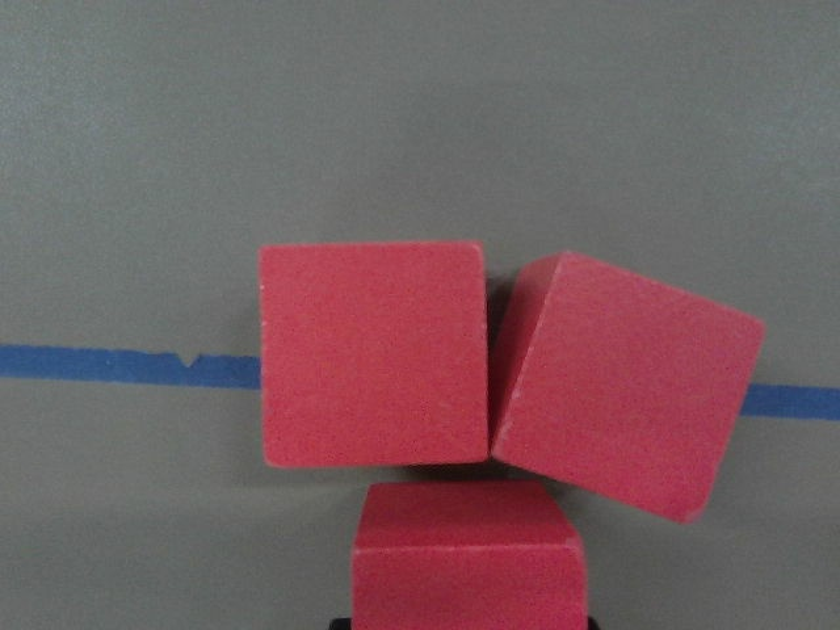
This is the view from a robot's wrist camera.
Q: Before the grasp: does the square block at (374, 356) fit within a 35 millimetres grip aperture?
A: no
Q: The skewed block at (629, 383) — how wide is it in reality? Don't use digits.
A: sixty-one millimetres
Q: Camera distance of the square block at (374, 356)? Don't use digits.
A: one hundred thirty-seven millimetres
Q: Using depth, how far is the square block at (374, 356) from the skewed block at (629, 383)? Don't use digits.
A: fifty-nine millimetres
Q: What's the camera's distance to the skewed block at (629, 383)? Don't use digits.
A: one hundred forty millimetres
